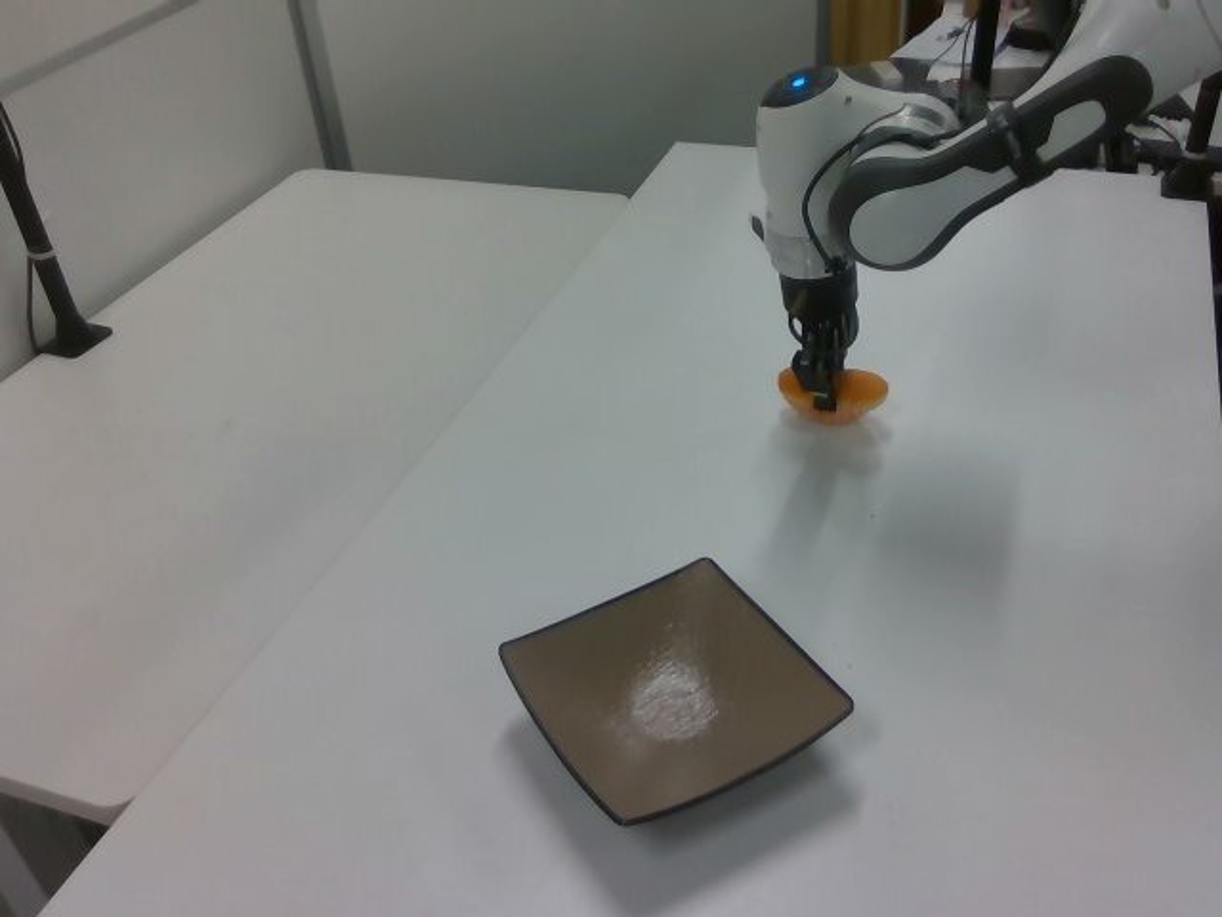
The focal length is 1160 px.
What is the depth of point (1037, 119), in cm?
88.5
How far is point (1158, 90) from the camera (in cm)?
87.6
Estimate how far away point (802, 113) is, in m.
1.00
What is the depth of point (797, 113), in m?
1.00
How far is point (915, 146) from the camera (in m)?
0.97
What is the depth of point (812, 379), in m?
1.17
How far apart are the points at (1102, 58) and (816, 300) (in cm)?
34.7
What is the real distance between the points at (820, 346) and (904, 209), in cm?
24.4
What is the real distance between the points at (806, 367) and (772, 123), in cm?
25.1
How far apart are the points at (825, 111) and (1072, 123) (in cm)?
21.0
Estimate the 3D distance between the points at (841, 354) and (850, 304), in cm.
10.0
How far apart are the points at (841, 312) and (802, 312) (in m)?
0.04
